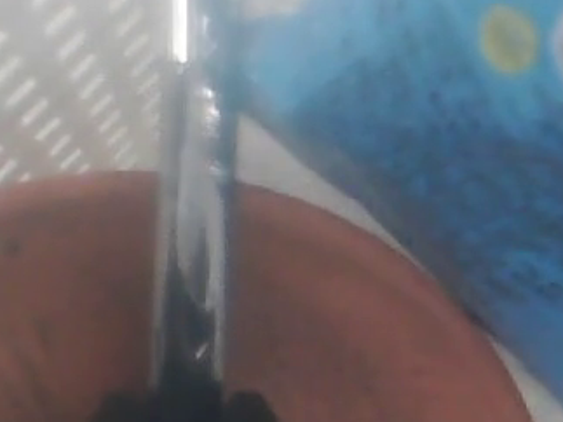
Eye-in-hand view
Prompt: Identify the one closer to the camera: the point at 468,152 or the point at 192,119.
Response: The point at 468,152.

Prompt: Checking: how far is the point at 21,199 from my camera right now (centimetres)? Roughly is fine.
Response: 11 cm.

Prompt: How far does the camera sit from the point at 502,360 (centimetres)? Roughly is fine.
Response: 14 cm.

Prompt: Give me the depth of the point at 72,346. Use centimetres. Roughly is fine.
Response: 12 cm.

